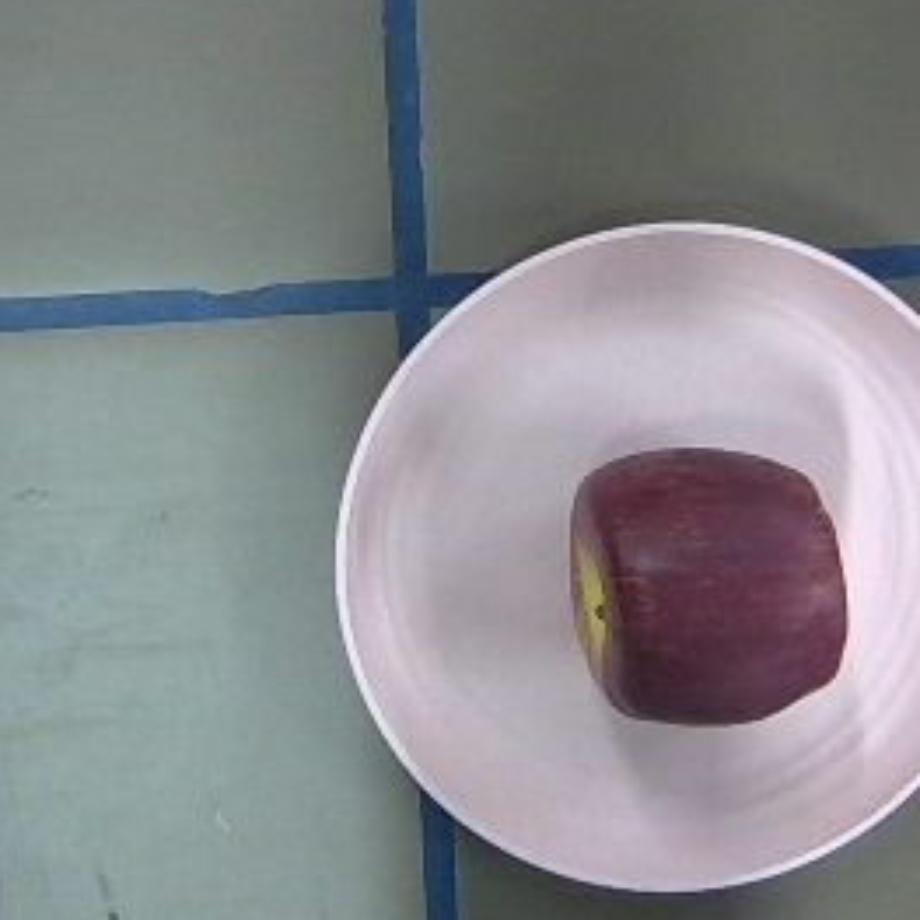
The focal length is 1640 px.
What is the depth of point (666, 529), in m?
0.421
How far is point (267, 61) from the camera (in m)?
0.478
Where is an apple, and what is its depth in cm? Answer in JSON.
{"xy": [708, 578], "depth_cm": 41.7}
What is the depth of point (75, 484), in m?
0.492
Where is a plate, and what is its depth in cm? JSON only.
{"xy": [638, 337], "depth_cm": 48.5}
